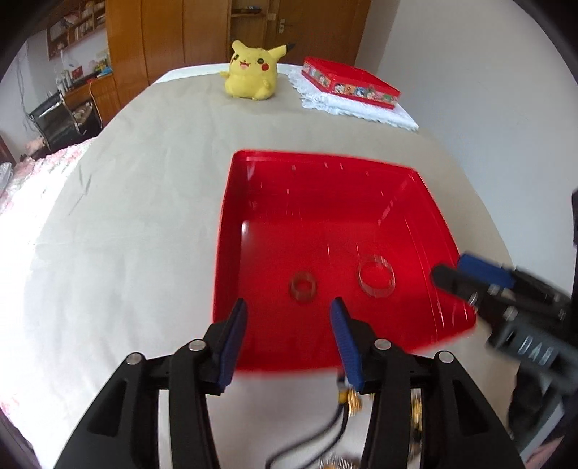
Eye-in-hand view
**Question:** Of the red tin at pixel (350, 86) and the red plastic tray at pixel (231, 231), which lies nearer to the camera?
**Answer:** red plastic tray

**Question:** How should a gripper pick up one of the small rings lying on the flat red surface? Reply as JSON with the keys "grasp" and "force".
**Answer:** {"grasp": "pinch the band from above with the fingertips", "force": "light"}

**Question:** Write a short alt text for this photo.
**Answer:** A robot gripper reaches over a table towards a red tray holding two small rings.

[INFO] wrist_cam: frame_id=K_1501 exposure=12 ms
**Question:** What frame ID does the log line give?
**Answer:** The log line gives the frame ID as K_1501.

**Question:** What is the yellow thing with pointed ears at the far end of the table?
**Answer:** A Pikachu toy

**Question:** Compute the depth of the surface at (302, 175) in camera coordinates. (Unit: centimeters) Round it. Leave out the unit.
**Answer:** 28

